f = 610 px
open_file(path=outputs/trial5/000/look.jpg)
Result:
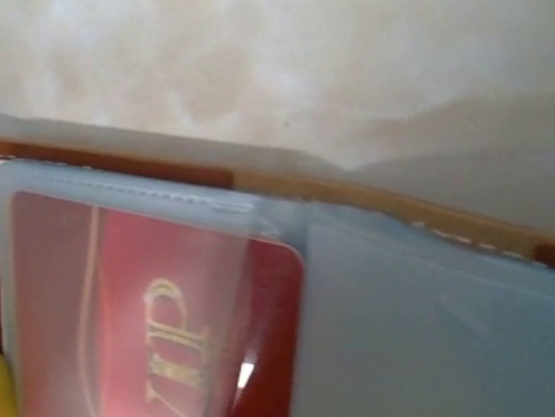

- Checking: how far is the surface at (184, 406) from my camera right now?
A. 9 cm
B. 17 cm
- A.
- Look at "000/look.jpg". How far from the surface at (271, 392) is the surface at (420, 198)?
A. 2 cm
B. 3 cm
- B.
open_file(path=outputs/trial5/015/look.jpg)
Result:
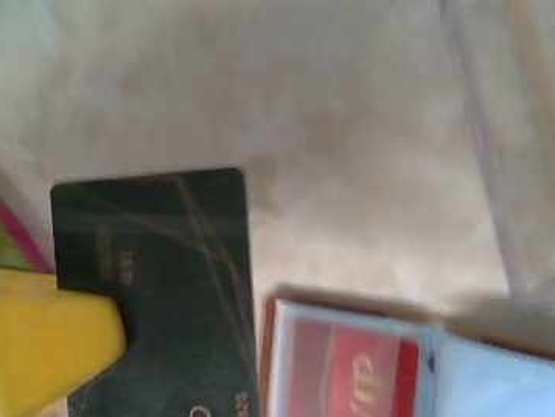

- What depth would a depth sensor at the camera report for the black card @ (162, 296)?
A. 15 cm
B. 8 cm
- A.
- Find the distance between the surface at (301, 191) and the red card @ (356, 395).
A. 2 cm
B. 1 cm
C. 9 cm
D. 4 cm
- C.
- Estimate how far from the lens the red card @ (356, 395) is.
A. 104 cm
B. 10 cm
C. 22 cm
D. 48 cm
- C.
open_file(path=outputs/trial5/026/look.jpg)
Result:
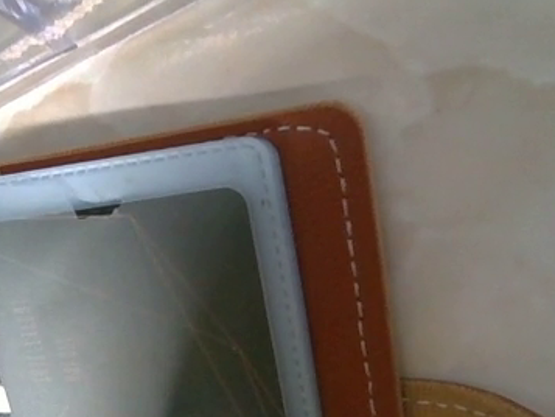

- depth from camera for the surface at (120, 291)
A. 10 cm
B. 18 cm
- A.
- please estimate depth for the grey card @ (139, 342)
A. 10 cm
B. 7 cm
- A.
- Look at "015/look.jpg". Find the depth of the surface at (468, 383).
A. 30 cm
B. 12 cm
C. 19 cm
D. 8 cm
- C.
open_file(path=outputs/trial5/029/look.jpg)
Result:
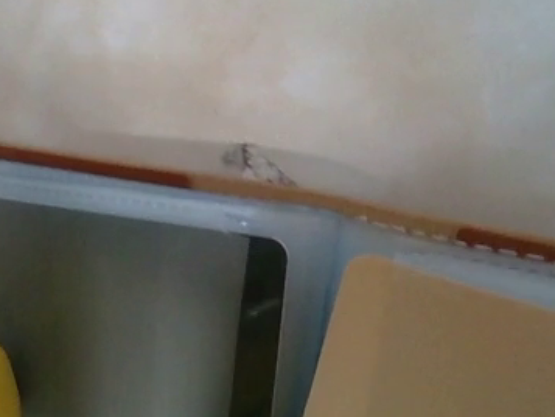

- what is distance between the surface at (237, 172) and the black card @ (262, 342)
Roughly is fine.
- 3 cm
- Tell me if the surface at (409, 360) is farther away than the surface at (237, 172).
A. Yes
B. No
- B.
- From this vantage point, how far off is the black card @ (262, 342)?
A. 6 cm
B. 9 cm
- B.
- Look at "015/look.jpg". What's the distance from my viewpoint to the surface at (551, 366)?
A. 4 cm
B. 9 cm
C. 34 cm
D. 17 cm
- D.
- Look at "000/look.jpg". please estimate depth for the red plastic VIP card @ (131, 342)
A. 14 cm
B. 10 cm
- B.
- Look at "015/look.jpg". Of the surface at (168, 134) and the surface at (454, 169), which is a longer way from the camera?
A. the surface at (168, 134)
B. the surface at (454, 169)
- A.
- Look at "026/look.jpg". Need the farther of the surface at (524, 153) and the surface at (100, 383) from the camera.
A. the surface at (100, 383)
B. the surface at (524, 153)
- A.
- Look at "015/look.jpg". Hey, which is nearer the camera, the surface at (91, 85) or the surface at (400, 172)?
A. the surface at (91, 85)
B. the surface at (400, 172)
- B.
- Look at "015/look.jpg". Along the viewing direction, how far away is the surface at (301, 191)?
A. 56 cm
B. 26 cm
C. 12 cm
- B.
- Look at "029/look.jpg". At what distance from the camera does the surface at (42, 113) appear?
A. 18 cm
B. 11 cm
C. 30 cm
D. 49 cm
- B.
